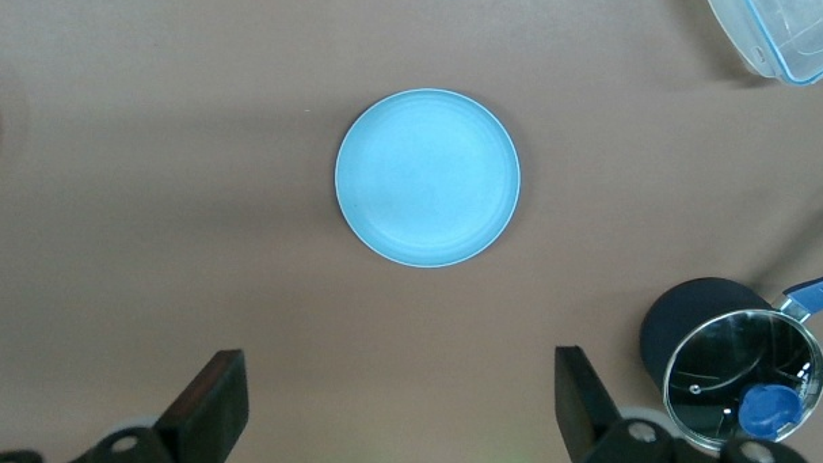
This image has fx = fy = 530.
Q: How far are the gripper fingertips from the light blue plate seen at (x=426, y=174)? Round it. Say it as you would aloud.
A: forty-two centimetres
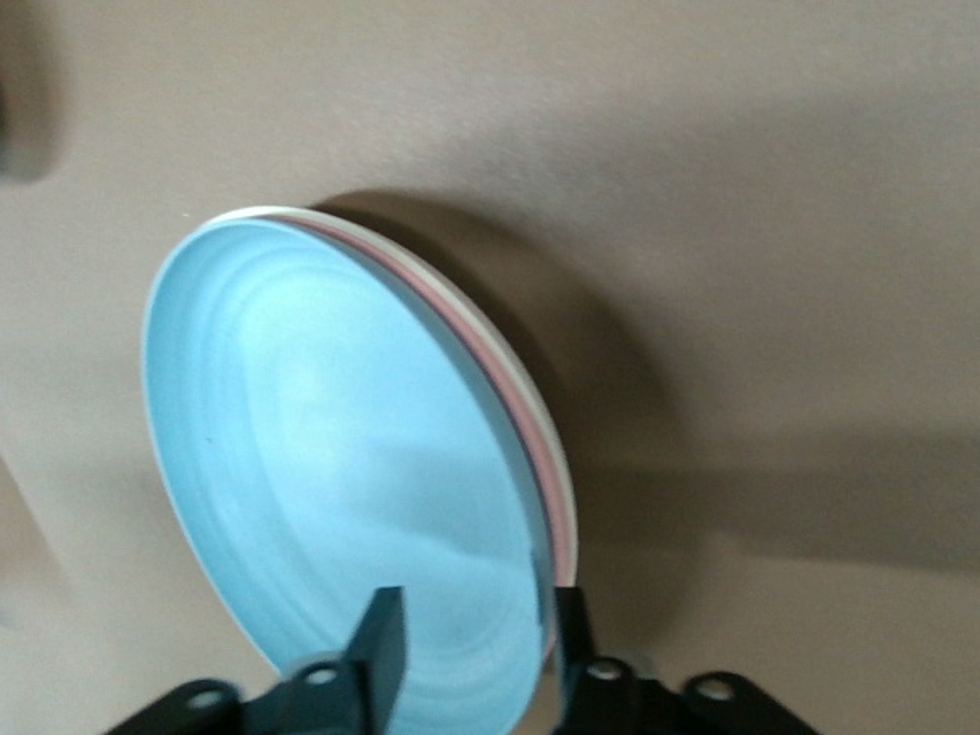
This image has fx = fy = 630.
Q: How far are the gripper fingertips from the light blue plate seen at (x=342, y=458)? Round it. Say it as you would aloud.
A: ten centimetres
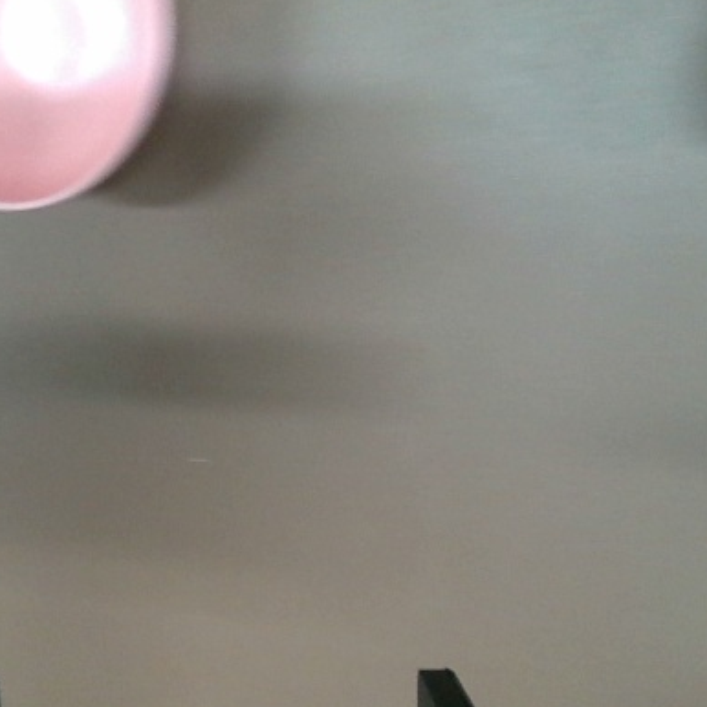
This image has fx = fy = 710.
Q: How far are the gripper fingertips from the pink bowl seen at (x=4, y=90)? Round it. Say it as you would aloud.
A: twenty-seven centimetres
